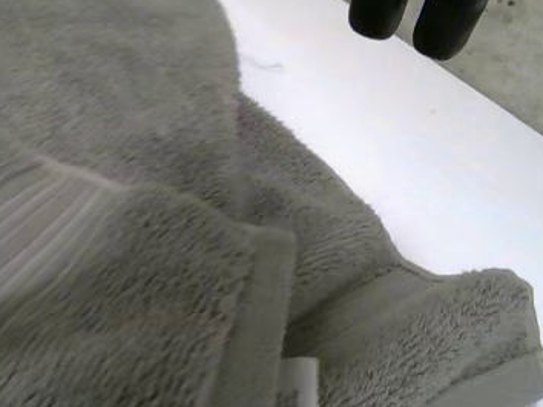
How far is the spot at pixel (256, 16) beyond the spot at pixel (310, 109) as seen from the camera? 66 mm
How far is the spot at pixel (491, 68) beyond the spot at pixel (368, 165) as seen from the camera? 158 mm
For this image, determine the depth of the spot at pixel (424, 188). 423 mm
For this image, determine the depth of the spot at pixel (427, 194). 420 mm
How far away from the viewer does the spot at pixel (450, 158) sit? 465 mm
